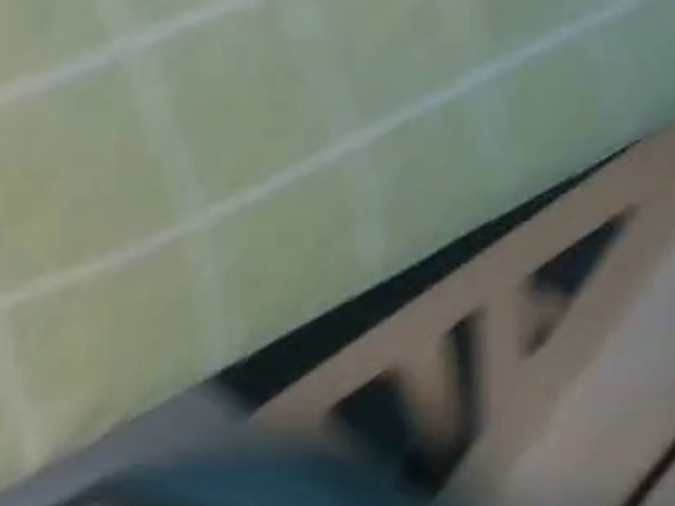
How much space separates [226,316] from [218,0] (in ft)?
0.21

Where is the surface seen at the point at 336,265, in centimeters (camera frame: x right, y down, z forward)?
(0.0, 0.3, 32.2)

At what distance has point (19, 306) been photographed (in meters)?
0.28

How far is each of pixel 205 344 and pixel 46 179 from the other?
50mm

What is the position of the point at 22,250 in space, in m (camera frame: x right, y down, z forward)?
(-0.057, 0.000, 0.274)

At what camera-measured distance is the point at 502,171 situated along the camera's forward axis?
13.79 inches

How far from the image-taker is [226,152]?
30.2 cm

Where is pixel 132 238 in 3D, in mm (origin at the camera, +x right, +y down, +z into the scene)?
(-39, -3, 290)

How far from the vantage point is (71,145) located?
27.8 centimetres

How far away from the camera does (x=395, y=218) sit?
0.33 meters

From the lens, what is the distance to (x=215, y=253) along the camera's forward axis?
0.994 ft

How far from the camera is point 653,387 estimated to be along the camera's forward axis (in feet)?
1.61

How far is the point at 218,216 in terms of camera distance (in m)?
0.30

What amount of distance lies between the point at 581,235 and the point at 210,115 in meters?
0.22

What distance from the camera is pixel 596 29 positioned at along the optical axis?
1.201 ft

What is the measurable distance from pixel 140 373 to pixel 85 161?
43 mm

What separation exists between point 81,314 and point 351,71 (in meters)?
0.08
